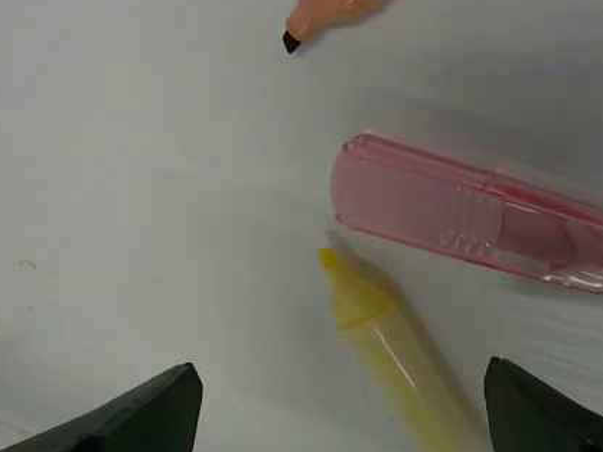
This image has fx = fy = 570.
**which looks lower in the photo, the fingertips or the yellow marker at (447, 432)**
The yellow marker at (447, 432) is lower in the photo.

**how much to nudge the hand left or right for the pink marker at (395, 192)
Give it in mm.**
Roughly 15 millimetres right for the pink marker at (395, 192).

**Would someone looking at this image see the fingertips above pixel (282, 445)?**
Yes.

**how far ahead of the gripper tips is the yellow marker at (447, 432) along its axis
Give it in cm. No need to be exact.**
Approx. 1 centimetre.

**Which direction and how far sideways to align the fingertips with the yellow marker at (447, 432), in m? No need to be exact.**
0.03 metres right or so.

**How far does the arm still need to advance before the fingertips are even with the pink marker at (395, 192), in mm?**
About 44 millimetres.

